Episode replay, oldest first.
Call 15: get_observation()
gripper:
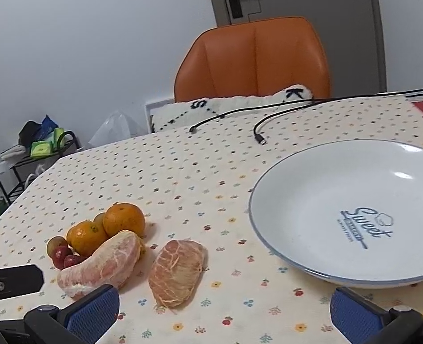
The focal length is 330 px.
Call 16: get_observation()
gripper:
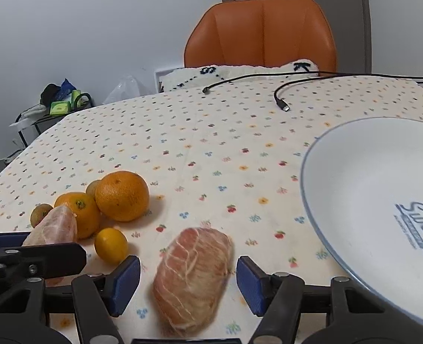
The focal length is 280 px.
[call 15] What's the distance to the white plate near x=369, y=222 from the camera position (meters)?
0.264 meters
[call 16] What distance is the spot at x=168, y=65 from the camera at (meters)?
1.640 meters
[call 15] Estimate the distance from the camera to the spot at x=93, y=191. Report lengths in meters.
0.469 meters
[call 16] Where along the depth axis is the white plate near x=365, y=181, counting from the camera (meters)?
0.197 meters
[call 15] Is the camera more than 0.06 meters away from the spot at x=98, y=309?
yep
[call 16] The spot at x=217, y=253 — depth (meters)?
0.163 meters
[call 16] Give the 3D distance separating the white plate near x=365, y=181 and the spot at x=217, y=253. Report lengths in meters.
0.131 meters
